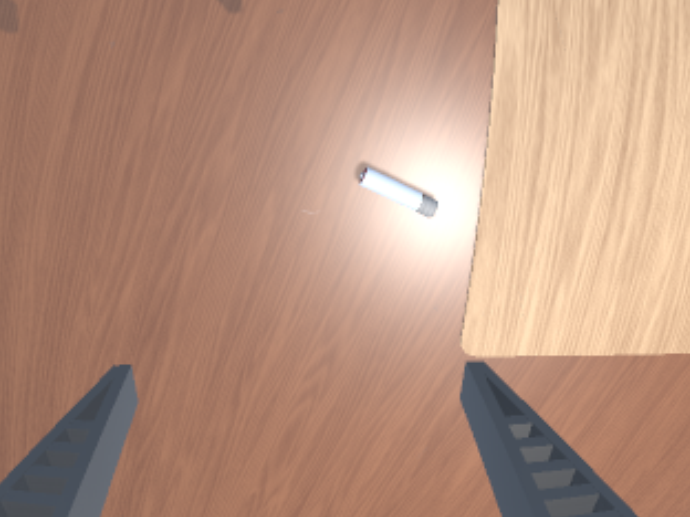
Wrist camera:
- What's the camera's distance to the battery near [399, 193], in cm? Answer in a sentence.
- The scene depth at the battery near [399, 193] is 30.8 centimetres.
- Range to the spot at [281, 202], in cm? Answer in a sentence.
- In camera coordinates, the spot at [281, 202] has a depth of 31.8 centimetres.
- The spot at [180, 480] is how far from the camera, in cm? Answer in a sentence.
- As far as I can tell, the spot at [180, 480] is 39.7 centimetres from the camera.
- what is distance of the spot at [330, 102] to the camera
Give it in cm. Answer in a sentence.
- The spot at [330, 102] appears at a camera distance of 29.8 centimetres.
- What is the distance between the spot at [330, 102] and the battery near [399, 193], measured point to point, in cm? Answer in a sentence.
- Measured in 3D, the distance from the spot at [330, 102] to the battery near [399, 193] is 6.0 centimetres.
